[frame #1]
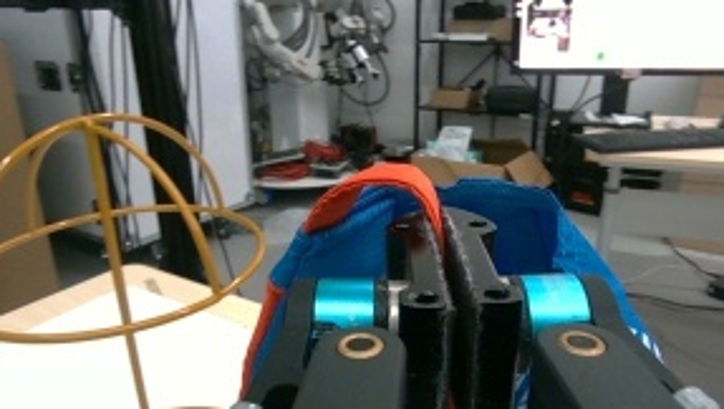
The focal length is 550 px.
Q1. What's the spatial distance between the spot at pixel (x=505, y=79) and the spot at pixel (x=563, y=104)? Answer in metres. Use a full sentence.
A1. The real-world distance between the spot at pixel (x=505, y=79) and the spot at pixel (x=563, y=104) is approximately 0.41 m.

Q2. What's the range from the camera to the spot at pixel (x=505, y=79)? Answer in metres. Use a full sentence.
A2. The camera is separated from the spot at pixel (x=505, y=79) by 3.25 m.

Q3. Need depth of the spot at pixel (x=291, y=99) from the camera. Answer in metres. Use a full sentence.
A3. The distance from the camera to the spot at pixel (x=291, y=99) is 3.09 m.

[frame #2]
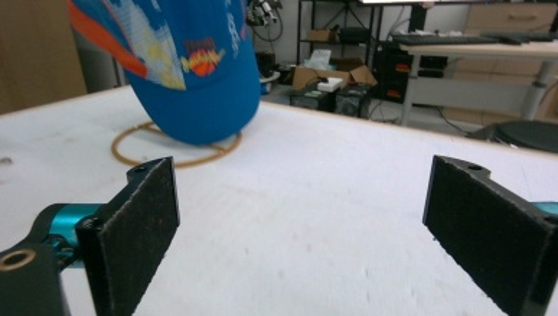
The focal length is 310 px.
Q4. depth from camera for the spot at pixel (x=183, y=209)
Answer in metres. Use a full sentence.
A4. The spot at pixel (x=183, y=209) lies at roughly 0.26 m from the camera.

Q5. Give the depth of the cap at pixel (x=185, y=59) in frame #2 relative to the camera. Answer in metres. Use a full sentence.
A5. From the look of it, the cap at pixel (x=185, y=59) in frame #2 is 0.32 m from the camera.

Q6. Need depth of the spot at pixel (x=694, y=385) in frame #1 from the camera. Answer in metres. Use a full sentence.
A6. The spot at pixel (x=694, y=385) in frame #1 lies at roughly 1.47 m from the camera.

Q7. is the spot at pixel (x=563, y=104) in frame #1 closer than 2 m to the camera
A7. no

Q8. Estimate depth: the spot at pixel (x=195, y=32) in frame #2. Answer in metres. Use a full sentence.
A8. Looking through the camera, the spot at pixel (x=195, y=32) in frame #2 is about 0.31 m away.

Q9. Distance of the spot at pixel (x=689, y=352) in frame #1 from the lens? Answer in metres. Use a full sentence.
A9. The spot at pixel (x=689, y=352) in frame #1 lies at roughly 1.62 m from the camera.

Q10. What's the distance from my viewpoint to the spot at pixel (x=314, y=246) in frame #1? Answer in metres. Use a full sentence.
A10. The spot at pixel (x=314, y=246) in frame #1 has a depth from the camera of 0.14 m.

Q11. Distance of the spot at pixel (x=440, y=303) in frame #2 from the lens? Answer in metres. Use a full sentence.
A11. The depth of the spot at pixel (x=440, y=303) in frame #2 is 0.19 m.

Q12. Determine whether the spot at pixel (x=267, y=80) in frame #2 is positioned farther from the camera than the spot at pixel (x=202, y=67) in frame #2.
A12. yes

